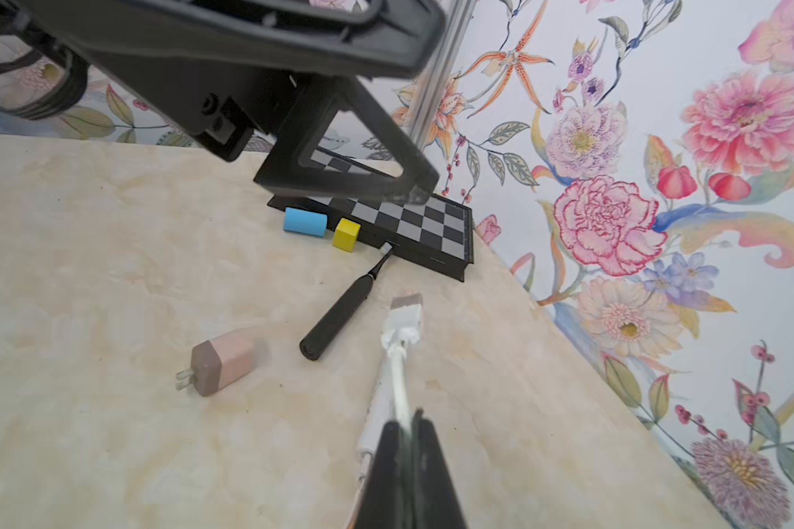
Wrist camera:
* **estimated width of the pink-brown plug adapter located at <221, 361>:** 4 cm
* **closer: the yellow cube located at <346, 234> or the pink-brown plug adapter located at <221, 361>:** the pink-brown plug adapter
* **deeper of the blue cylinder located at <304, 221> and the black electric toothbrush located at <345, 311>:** the blue cylinder
